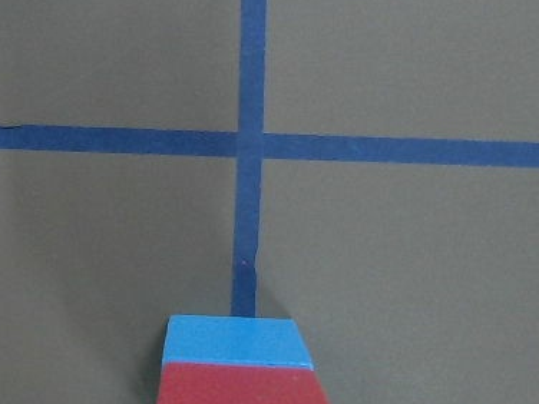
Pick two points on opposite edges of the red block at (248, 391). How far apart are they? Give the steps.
Physical size ~ 4.8 cm
Edge pixels: (159, 391), (323, 391)
Size in the image = 323 - 159 = 164 px
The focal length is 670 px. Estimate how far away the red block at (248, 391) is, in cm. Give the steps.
Depth = focal length * physical size / size in the image = 670 * 4.8 / 164 = 19.6 cm
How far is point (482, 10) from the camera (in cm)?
25.7
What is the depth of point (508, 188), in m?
0.263
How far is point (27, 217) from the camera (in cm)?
26.3
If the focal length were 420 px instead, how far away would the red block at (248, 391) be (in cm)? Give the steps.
Depth = focal length * physical size / size in the image = 420 * 4.8 / 164 = 12.3 cm
